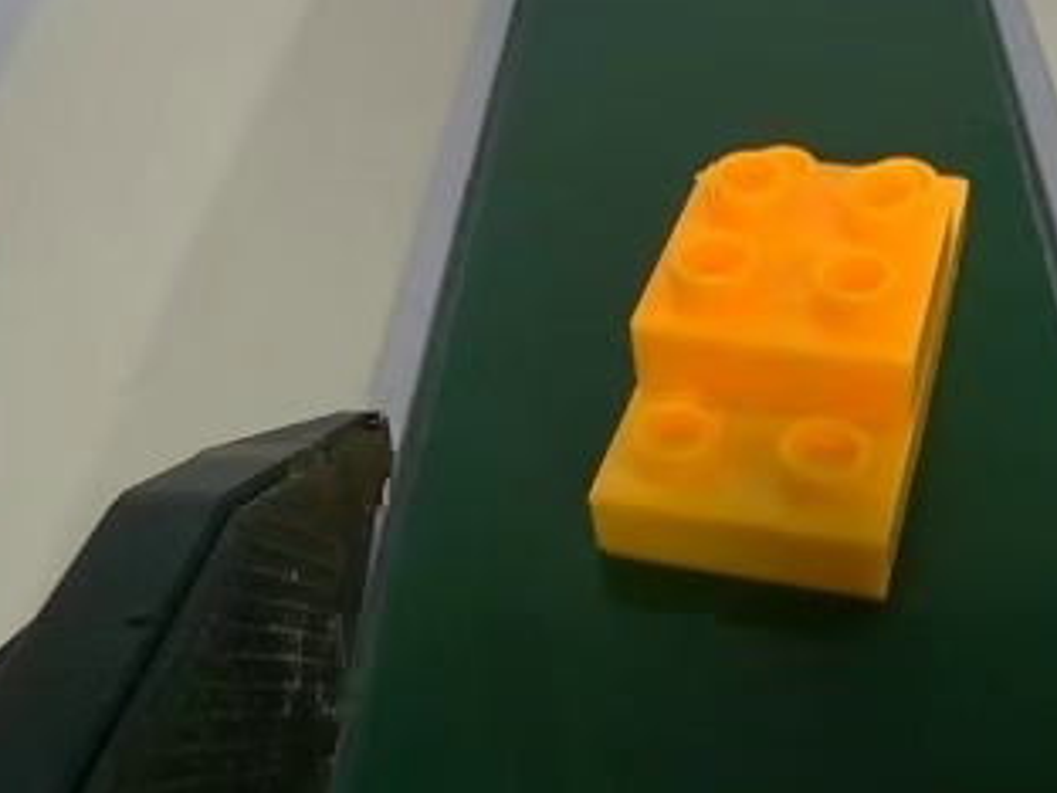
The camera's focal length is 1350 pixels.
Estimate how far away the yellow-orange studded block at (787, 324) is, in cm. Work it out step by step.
Actual span ~ 4.4 cm
Opposite edges: (732, 573), (824, 163)
Span in pixels = sqrt((824 - 732)**2 + (573 - 163)**2) = 420 px
Distance from the camera = focal length * actual span / span in pixels = 1350 * 4.4 / 420 = 14.1 cm
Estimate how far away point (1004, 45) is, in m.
0.206
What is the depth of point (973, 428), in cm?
14.7
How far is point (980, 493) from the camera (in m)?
0.140
